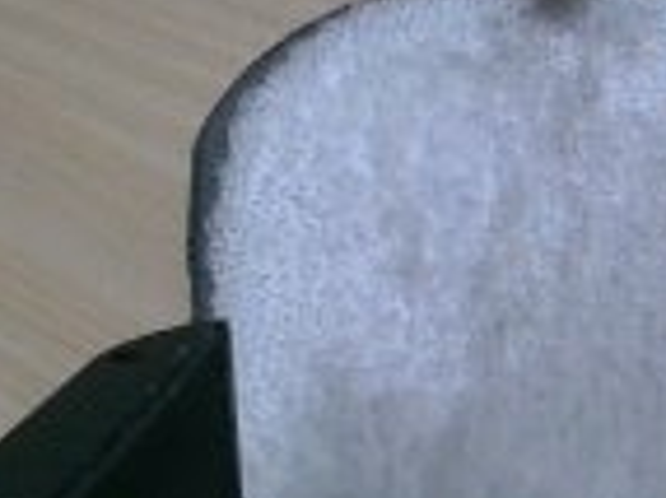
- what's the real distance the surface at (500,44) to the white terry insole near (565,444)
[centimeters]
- 6.4 centimeters
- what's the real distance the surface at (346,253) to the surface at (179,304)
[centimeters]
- 2.7 centimeters
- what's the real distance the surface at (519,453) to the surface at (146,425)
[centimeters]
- 6.2 centimeters
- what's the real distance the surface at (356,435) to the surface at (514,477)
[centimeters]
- 2.2 centimeters
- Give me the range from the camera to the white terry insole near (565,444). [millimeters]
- Somewhere near 125 millimeters.
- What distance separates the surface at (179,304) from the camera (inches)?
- Its depth is about 6.1 inches.
